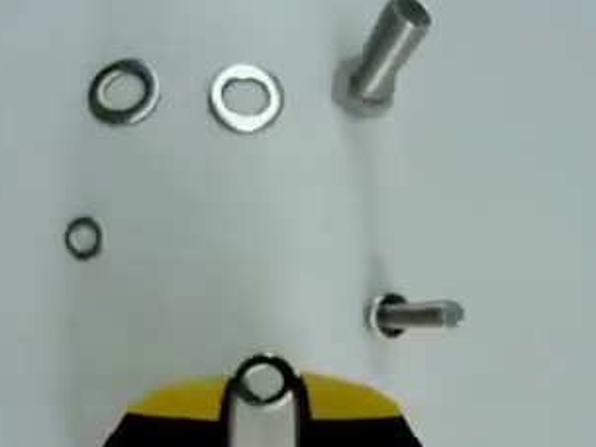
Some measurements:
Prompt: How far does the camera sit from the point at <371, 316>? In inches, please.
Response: 7.1 in

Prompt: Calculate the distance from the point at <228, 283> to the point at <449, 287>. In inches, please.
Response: 4.1 in

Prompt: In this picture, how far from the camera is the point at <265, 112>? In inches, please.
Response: 7.5 in

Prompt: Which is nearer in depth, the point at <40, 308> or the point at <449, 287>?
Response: The point at <40, 308>

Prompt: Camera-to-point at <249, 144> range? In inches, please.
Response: 7.4 in

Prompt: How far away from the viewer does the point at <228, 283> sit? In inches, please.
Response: 6.8 in

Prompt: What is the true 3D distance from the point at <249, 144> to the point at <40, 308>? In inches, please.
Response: 4.8 in

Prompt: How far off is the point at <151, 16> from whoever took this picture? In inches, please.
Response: 7.6 in

